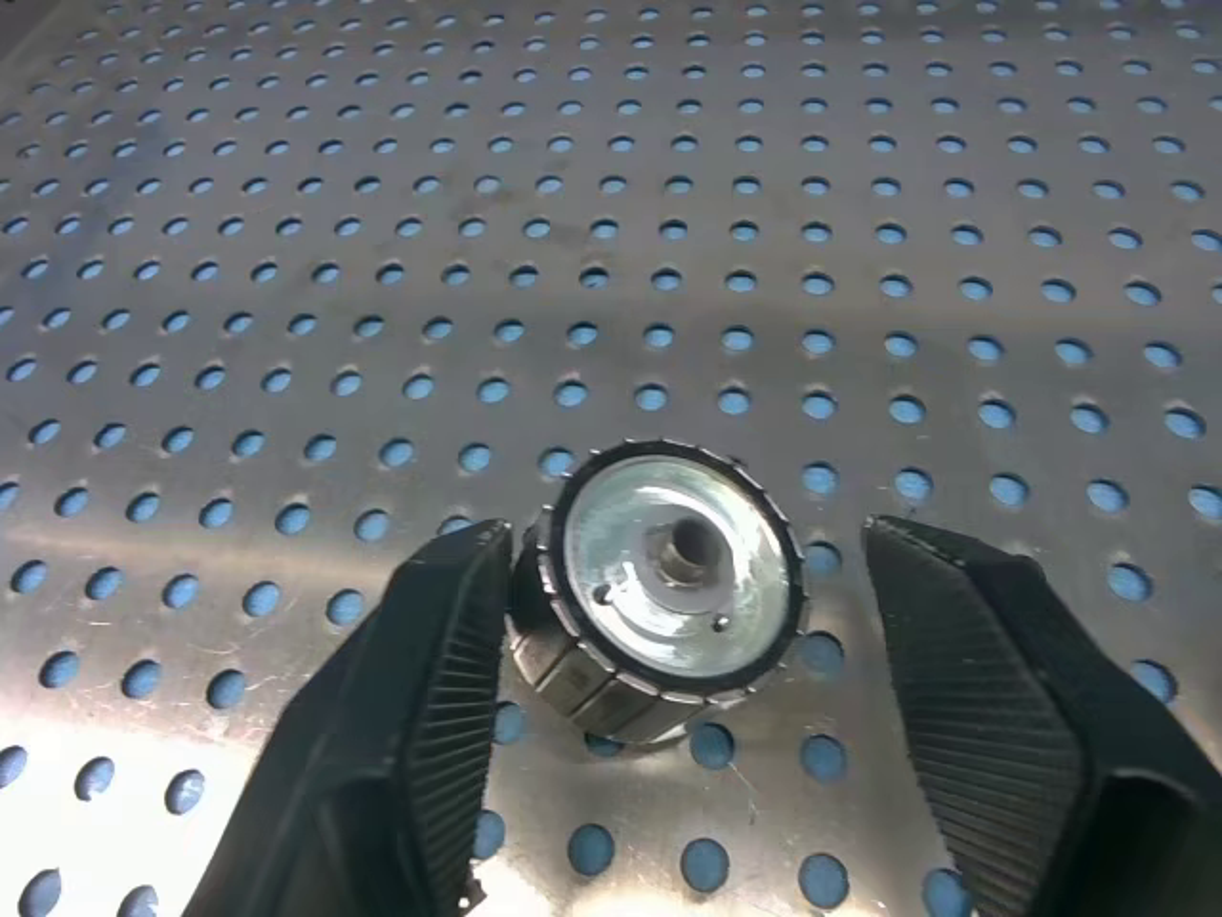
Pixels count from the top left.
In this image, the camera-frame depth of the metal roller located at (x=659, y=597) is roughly 101 mm.
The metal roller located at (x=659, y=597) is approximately 37 mm in width.
